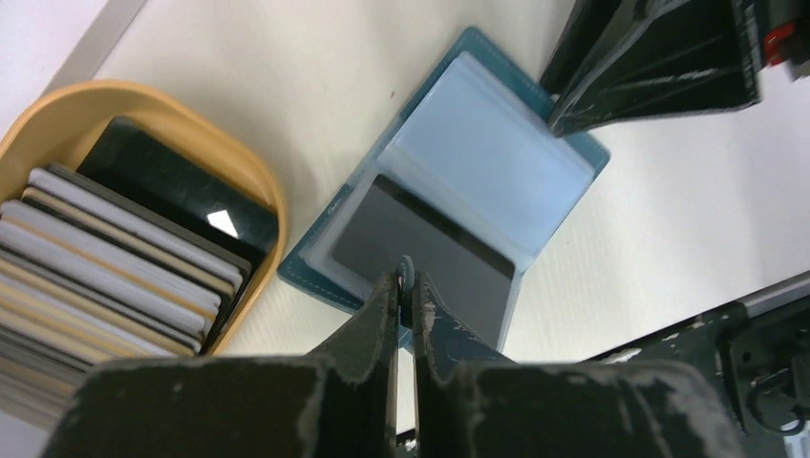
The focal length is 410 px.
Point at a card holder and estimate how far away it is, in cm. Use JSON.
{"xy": [468, 152], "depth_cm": 20.5}
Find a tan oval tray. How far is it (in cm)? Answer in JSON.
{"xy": [52, 135], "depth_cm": 15.9}
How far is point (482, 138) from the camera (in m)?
0.206
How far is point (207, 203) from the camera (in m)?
0.185
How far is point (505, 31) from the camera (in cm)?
21.1
